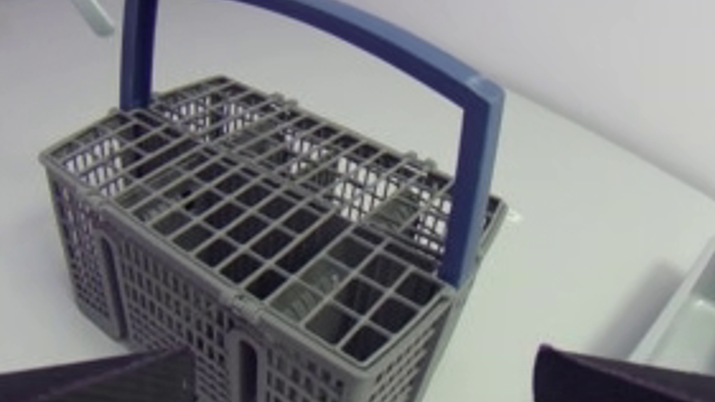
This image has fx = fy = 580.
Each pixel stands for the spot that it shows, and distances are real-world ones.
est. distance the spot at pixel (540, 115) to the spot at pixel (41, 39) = 684 mm
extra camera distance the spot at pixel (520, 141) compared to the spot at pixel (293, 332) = 421 mm
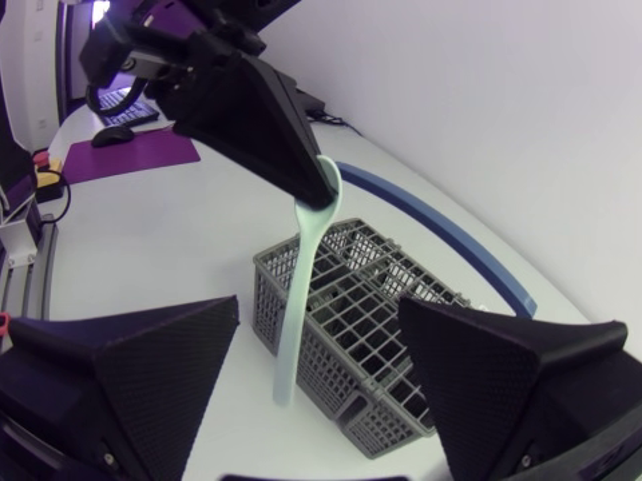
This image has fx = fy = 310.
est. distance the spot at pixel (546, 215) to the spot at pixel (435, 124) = 385 mm
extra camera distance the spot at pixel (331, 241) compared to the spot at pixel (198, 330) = 246 mm
